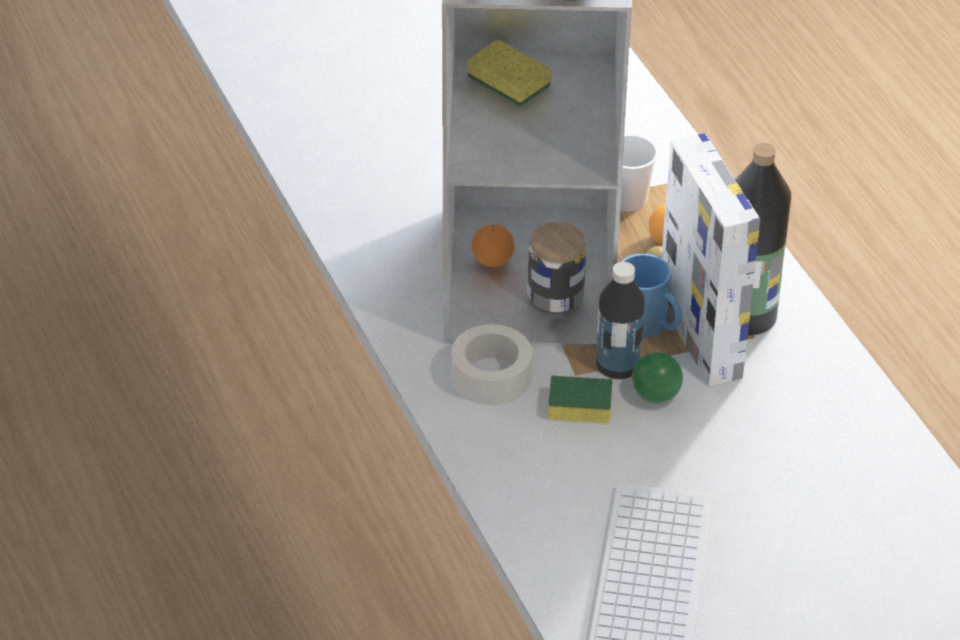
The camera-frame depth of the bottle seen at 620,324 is 3.60 meters.
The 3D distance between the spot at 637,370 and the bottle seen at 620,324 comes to 0.07 meters.
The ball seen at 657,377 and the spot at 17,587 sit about 1.20 meters from each other.
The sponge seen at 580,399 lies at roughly 3.60 meters from the camera.
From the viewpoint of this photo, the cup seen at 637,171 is 3.87 meters away.
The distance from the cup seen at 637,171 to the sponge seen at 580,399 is 0.44 meters.
